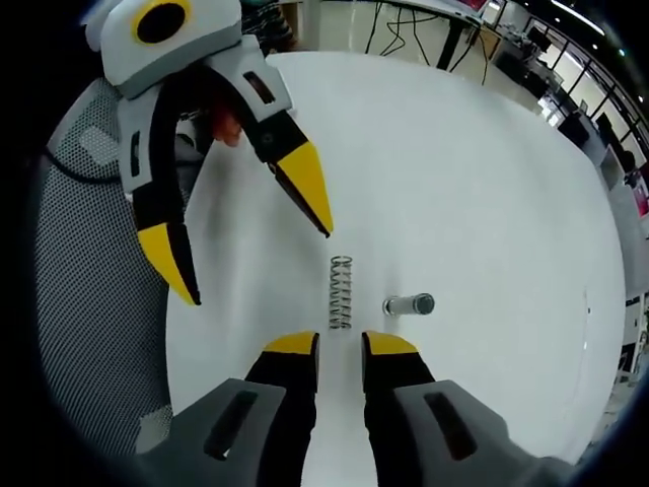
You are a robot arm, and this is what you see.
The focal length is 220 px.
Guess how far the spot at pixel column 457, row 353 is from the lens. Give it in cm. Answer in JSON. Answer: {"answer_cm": 13.8}
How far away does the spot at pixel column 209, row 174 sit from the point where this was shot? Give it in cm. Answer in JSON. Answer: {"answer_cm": 19.3}
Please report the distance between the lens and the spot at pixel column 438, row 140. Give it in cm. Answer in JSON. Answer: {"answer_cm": 21.5}
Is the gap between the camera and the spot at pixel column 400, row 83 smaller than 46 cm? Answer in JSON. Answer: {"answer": true}
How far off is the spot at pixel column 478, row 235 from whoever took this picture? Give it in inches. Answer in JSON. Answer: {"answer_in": 6.9}
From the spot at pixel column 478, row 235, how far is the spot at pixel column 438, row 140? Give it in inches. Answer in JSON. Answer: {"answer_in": 4.8}
